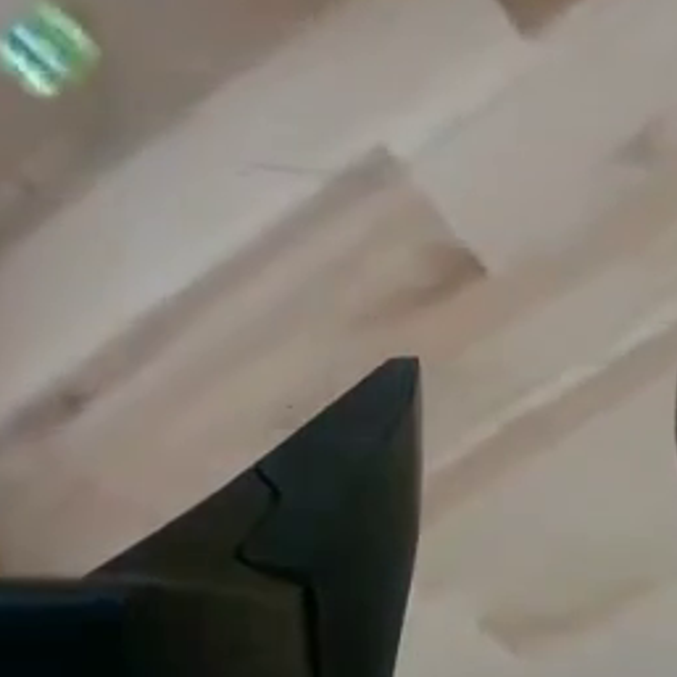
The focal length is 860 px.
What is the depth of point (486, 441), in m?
0.247
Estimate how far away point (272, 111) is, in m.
0.195
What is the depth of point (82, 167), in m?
0.196
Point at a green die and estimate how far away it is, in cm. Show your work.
Location: (40, 46)
Edges: (15, 80), (77, 18)
Size in pixels = √((77 - 15)² + (80 - 18)²) = 88 px
Real size ≈ 2.0 cm
Distance from the camera = focal length × real size / size in pixels = 860 × 2.0 / 88 = 19.5 cm
